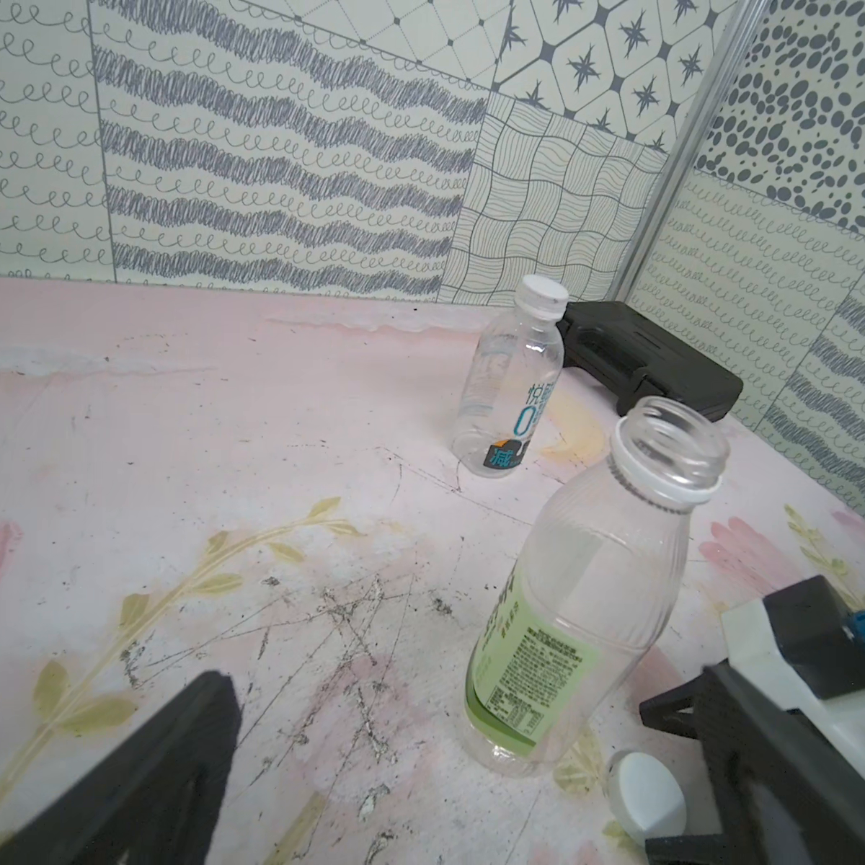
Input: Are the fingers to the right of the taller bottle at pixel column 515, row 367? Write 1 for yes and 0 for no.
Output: 0
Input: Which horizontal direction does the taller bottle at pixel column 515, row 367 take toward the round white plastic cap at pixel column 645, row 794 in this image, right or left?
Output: right
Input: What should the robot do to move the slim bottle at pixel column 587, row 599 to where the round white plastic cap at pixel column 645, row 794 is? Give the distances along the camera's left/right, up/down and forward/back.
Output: 50 mm to the right, 124 mm down, 74 mm forward
